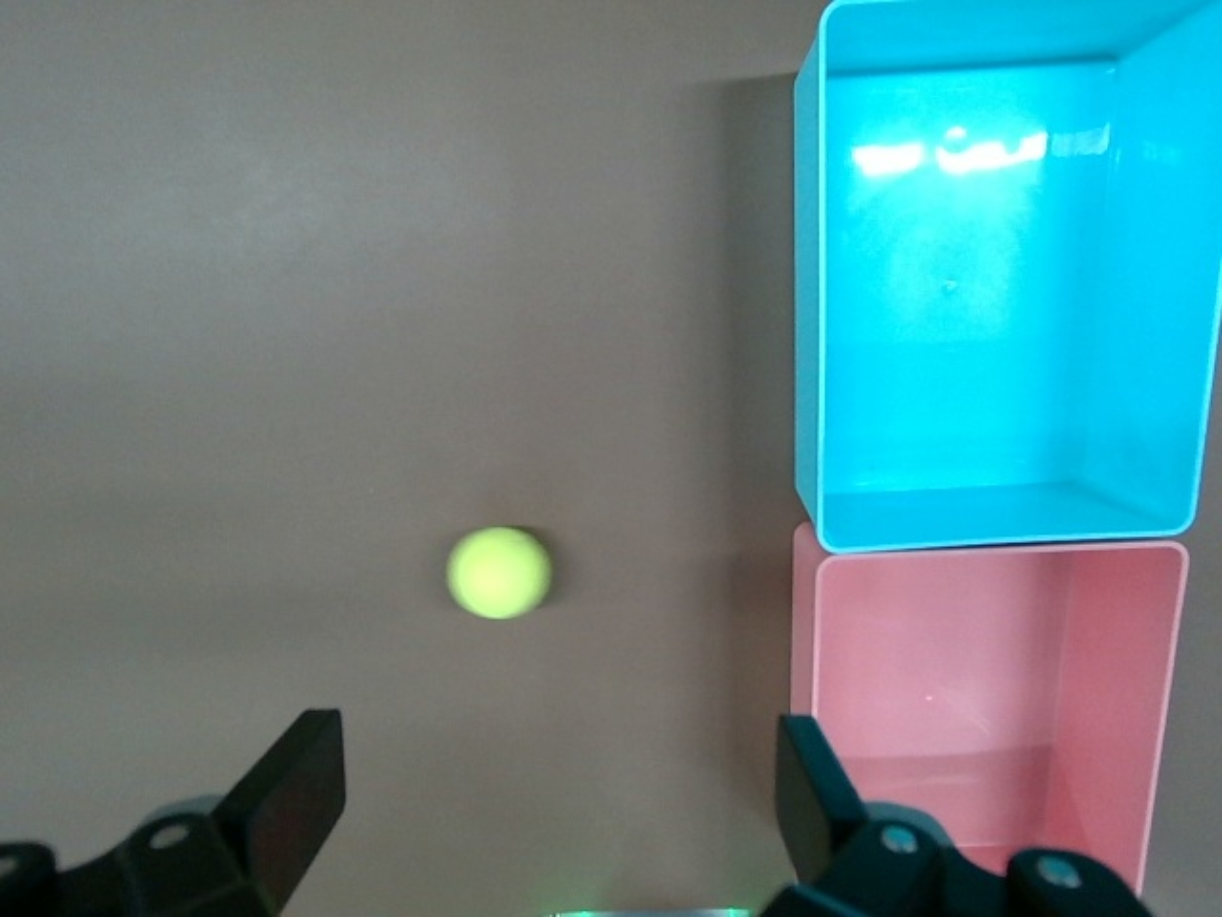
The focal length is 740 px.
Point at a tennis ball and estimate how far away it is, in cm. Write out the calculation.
Position in the image: (499, 570)
Edge pixels: (445, 573), (552, 573)
Span in pixels = 552 - 445 = 107 px
True span ≈ 8.0 cm
Depth = focal length * true span / span in pixels = 740 * 8.0 / 107 = 55.3 cm
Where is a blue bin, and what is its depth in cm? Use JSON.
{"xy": [820, 285], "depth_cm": 43.4}
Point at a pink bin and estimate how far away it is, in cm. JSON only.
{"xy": [1148, 631], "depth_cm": 50.3}
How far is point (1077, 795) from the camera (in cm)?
58.4
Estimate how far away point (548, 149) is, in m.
0.509
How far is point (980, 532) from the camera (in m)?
0.484
